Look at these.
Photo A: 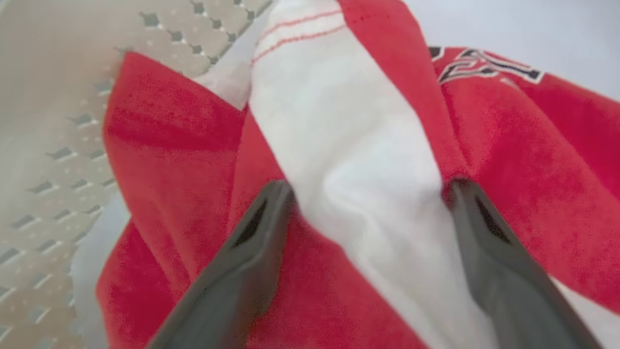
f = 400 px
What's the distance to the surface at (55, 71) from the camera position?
approximately 12.3 cm
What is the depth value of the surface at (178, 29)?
approximately 15.5 cm
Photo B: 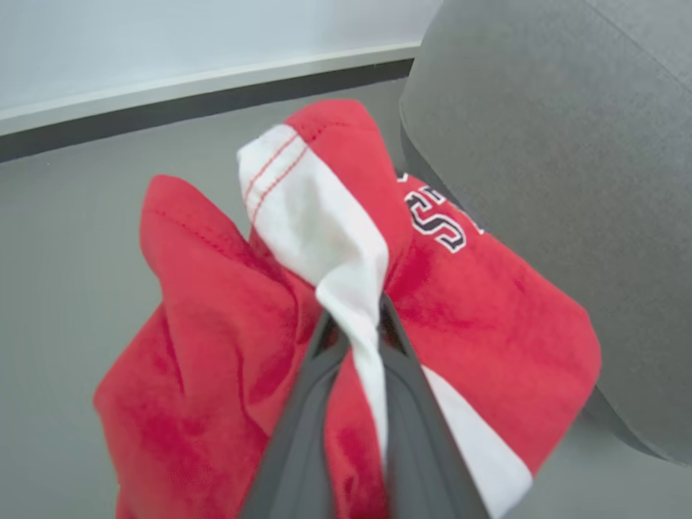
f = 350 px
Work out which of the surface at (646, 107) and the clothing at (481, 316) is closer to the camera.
the clothing at (481, 316)
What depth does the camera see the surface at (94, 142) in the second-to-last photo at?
approximately 15.4 cm
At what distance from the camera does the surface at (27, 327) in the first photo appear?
approximately 15.4 cm
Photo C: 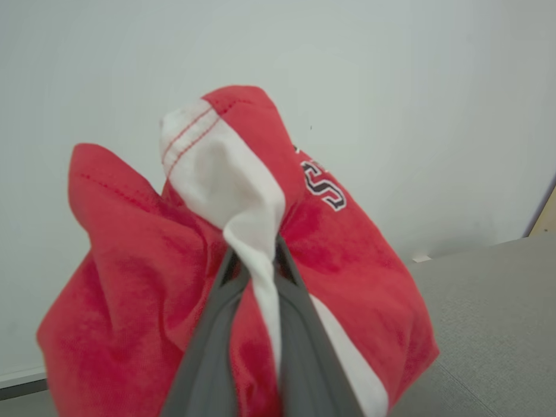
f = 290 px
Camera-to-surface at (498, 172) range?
approximately 113.3 cm
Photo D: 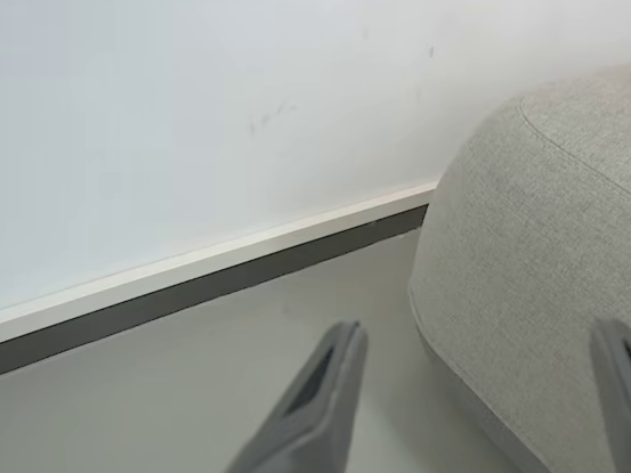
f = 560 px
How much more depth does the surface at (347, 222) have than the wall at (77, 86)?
approximately 23.7 cm
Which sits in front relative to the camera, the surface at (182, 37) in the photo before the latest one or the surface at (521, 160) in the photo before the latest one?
the surface at (182, 37) in the photo before the latest one
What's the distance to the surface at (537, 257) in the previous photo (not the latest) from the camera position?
approximately 74.5 cm
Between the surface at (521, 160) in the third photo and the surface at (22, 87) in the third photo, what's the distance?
approximately 153.8 cm
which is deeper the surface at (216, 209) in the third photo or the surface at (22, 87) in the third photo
the surface at (22, 87) in the third photo
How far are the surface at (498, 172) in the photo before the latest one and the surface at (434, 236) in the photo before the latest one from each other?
approximately 33.6 cm
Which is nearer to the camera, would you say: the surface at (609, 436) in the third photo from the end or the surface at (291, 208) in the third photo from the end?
the surface at (291, 208) in the third photo from the end
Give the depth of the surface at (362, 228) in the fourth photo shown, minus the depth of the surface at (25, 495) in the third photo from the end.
44.1 cm
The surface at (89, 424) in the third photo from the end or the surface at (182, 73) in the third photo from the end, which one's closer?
the surface at (89, 424) in the third photo from the end
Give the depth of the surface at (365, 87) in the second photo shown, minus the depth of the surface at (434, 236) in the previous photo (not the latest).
-40.9 cm
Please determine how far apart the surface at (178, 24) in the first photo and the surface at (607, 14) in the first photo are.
approximately 17.3 cm
